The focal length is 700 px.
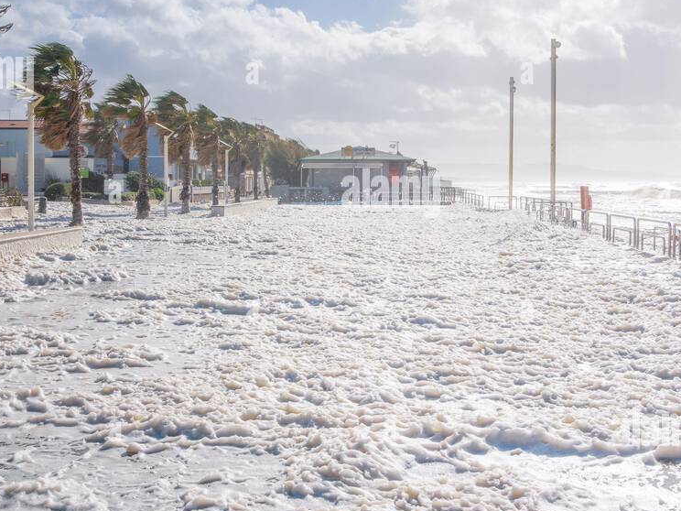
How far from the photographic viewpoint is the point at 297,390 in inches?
259

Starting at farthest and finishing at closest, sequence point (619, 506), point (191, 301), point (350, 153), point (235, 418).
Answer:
point (350, 153), point (191, 301), point (235, 418), point (619, 506)

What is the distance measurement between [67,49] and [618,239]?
21.5 m

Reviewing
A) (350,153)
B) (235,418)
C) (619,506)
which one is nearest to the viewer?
(619,506)

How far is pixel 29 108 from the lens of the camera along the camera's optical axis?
2222 cm

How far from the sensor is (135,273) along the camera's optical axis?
47.8 feet

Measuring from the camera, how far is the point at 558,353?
7.97 metres

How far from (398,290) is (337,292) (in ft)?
3.66

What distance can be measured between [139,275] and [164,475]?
10070 mm

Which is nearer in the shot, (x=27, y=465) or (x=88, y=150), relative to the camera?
(x=27, y=465)

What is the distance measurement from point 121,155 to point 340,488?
69.7 metres

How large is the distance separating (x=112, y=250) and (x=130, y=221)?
42.2ft

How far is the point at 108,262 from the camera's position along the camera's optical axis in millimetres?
16536

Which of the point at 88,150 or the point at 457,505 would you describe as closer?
the point at 457,505

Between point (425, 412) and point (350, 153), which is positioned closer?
point (425, 412)

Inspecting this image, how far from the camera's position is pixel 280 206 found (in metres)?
54.0

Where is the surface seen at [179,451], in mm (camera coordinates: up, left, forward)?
(-1395, 1139, 5136)

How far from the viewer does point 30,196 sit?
21.3 metres

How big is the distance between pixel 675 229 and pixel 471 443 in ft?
43.1

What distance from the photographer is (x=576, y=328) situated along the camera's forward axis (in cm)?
926

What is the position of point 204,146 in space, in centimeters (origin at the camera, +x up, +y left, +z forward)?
(756, 937, 4922)

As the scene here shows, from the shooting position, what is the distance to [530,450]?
5166mm

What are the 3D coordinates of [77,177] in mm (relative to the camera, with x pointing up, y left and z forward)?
(3030, 10079, 27660)
